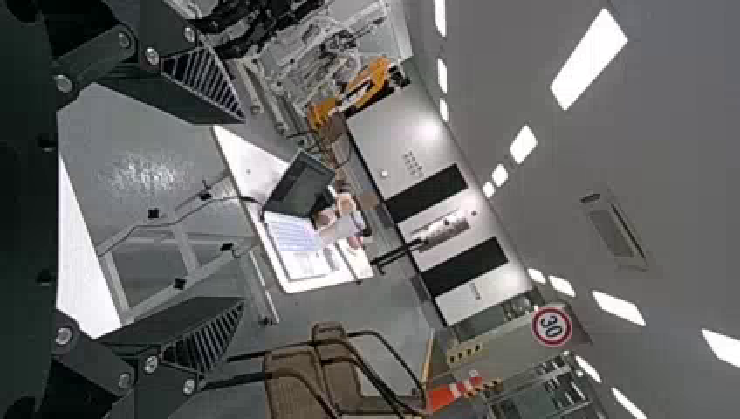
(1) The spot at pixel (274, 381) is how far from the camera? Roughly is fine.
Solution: That's 130 centimetres.
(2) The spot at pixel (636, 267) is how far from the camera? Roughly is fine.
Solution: That's 372 centimetres.
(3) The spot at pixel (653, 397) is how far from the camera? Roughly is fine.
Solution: That's 525 centimetres.
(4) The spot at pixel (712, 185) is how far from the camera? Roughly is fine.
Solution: That's 232 centimetres.
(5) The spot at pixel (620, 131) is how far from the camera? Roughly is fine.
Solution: That's 296 centimetres.
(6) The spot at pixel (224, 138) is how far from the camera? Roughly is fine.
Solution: That's 124 centimetres.
